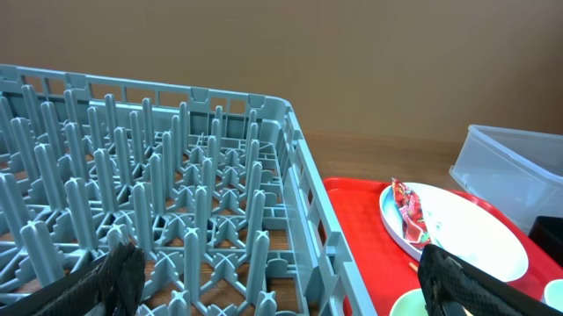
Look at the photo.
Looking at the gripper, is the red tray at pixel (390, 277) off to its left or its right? right
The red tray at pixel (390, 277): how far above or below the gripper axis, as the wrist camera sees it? The red tray at pixel (390, 277) is 18.4 centimetres down.
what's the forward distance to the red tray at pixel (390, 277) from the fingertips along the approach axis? About 15.3 centimetres along the axis.
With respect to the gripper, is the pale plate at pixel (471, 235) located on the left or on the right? It's right for the pale plate at pixel (471, 235).
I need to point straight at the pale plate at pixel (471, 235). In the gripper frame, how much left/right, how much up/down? The sideways and vertical offset from the gripper's axis to the pale plate at pixel (471, 235) is 26.5 centimetres right and 19.7 centimetres down.
